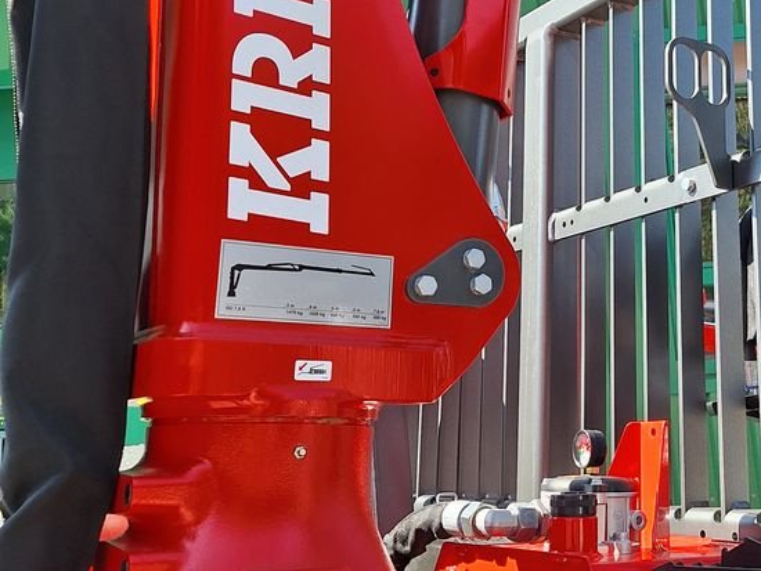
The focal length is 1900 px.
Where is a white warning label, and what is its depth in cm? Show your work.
Position in the image: (302, 285)
Endpoints: (217, 279), (392, 292)
Size in pixels = √((392 - 217)² + (292 - 279)²) = 175 px
Real size ≈ 16.7 cm
Distance from the camera = focal length · real size / size in pixels = 1900 · 16.7 / 175 = 181.3 cm
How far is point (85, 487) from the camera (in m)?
1.733
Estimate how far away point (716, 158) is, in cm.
263.7
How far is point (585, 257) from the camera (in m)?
3.082
